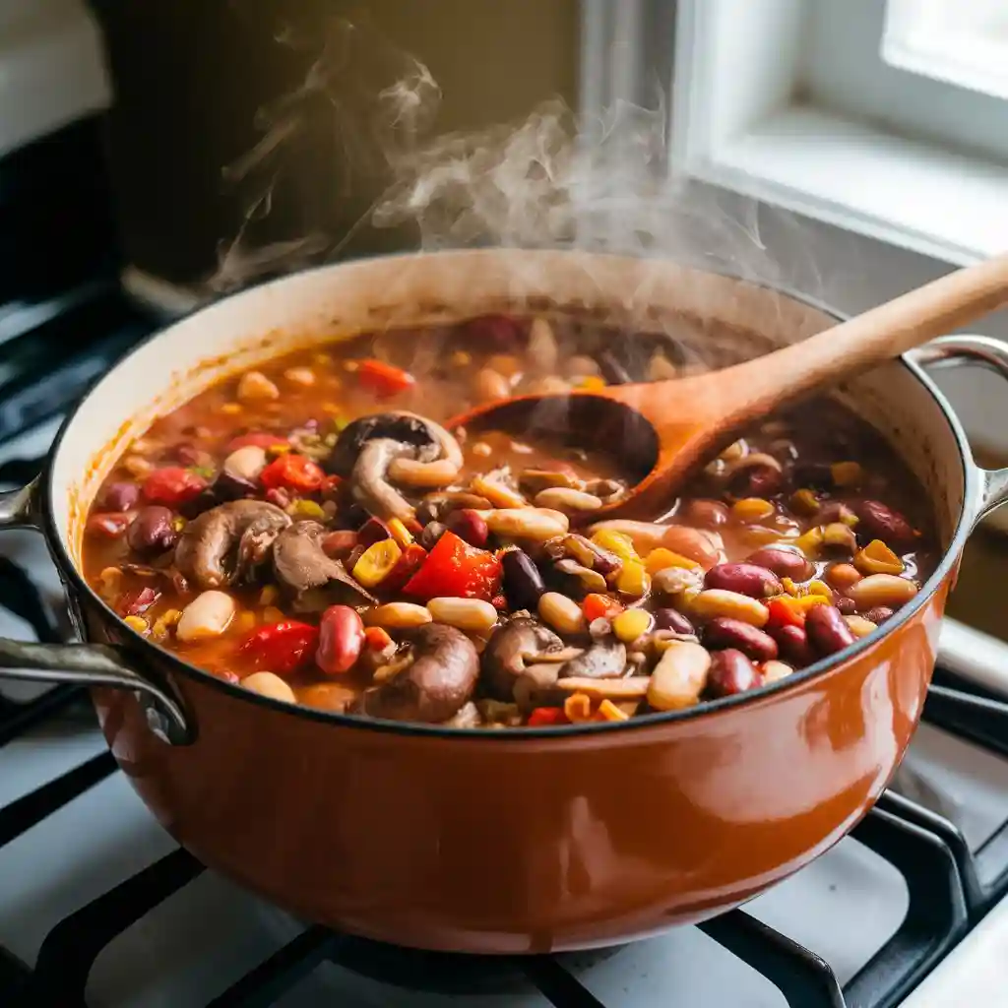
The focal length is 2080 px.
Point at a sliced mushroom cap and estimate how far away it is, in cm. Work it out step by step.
Pixel: (426, 679)
Endpoints: (372, 717), (474, 646)
Size in the image = sqrt((474 - 372)^2 + (717 - 646)^2) = 124 px
True size ≈ 3.2 cm
Distance = focal length * true size / size in the image = 2080 * 3.2 / 124 = 53.7 cm
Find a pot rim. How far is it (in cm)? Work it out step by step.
Pixel: (561, 728)
Endpoints: (53, 552), (950, 567)
Size in the image = sqrt((950 - 53)^2 + (567 - 552)^2) = 897 px
True size ≈ 21.3 cm
Distance = focal length * true size / size in the image = 2080 * 21.3 / 897 = 49.4 cm
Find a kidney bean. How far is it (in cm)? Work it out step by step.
Pixel: (739, 638)
Endpoints: (704, 627), (776, 650)
Size in the image = sqrt((776 - 704)^2 + (650 - 627)^2) = 76 px
True size ≈ 2.0 cm
Distance = focal length * true size / size in the image = 2080 * 2.0 / 76 = 54.7 cm
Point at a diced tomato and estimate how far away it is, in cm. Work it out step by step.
Pixel: (456, 572)
Endpoints: (407, 582), (500, 569)
Size in the image = sqrt((500 - 407)^2 + (582 - 569)^2) = 94 px
True size ≈ 2.7 cm
Distance = focal length * true size / size in the image = 2080 * 2.7 / 94 = 59.7 cm
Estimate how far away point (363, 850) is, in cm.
50.4
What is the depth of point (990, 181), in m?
0.749
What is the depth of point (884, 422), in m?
0.654
